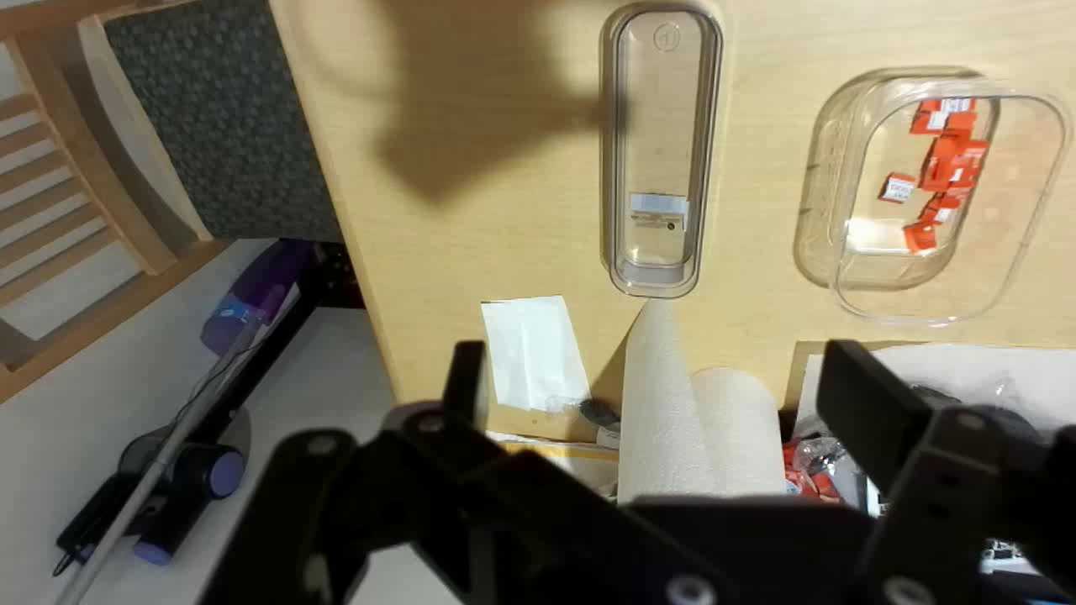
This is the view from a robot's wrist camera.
Input: Any idea how wide the wide container at pixel (895, 146) is?
[A] 12 cm
[B] 7 cm
[C] 19 cm
[D] 5 cm
Output: C
Input: Need the closer of the table at pixel (538, 244) and the long container at pixel (664, 143) to the camera.
[A] the table
[B] the long container
Output: B
